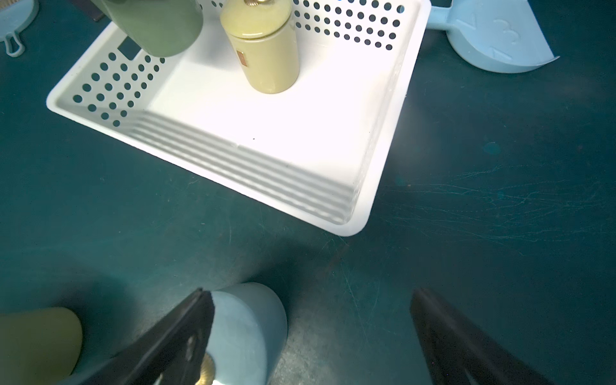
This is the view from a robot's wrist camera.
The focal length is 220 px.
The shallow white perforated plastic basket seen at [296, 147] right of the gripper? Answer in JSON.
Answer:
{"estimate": false}
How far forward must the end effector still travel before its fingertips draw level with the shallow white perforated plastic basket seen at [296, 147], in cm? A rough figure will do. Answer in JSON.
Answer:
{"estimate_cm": 21}
